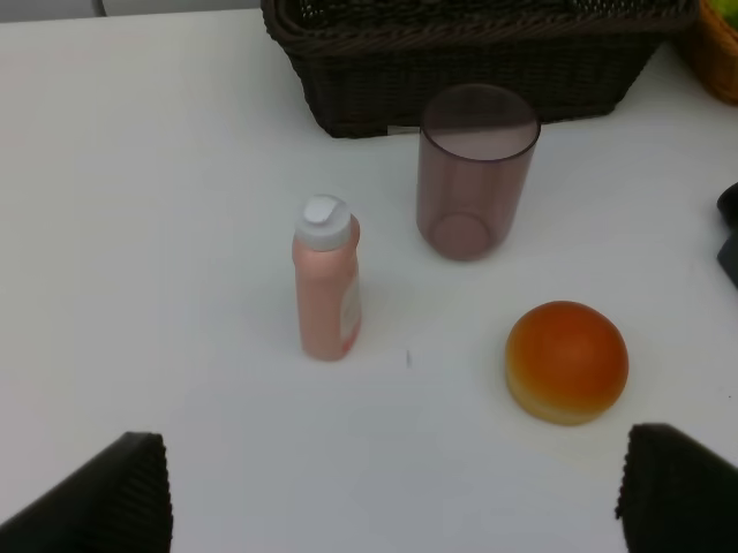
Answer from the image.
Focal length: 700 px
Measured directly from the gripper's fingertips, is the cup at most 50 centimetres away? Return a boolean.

true

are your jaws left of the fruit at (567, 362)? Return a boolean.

true

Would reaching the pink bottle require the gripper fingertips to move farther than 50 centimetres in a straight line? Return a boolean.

false

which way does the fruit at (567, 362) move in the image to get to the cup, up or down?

up

